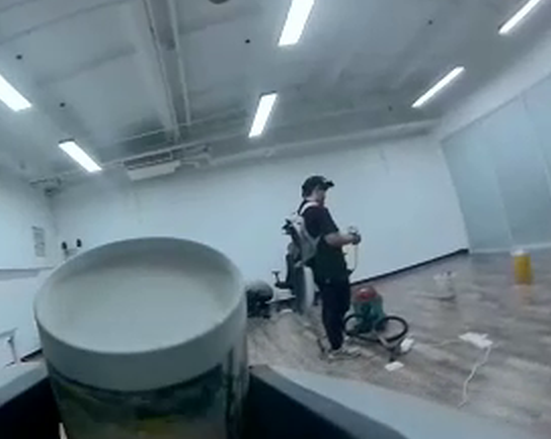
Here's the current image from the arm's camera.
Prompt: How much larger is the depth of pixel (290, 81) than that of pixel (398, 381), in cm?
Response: 283

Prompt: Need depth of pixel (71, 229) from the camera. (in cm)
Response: 491

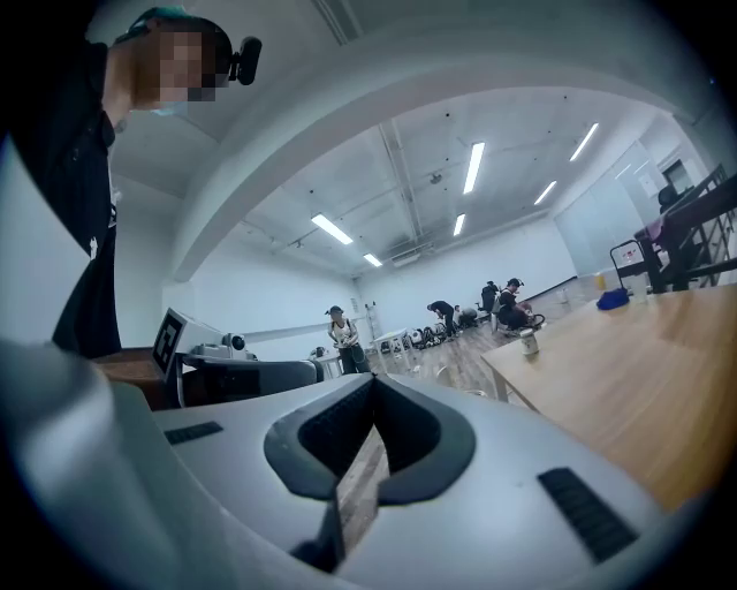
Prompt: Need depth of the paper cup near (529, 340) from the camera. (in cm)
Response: 55

